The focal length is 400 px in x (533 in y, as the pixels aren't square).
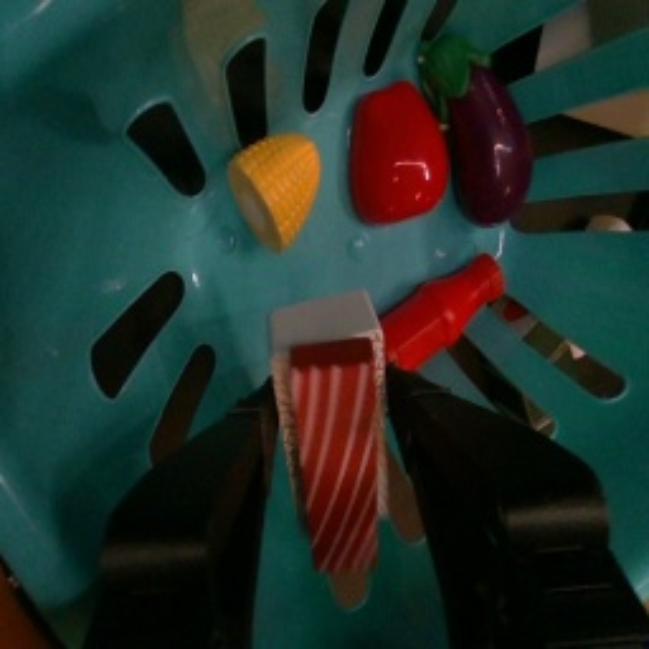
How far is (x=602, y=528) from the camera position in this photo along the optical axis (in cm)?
7.3

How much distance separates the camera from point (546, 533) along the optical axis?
0.236 ft

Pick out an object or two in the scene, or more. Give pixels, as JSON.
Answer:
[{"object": "toy corn", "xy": [275, 186]}, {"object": "teal basket", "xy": [105, 231]}, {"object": "salmon sushi", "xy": [330, 460]}, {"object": "red tomato", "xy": [399, 150]}, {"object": "eggplant", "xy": [488, 140]}, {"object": "red chili", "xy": [444, 313]}]

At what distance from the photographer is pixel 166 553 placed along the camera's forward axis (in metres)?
0.069

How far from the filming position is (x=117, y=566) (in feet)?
0.225

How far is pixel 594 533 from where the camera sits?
0.072 meters

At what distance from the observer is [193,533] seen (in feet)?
0.230

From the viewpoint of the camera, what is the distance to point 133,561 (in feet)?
0.226
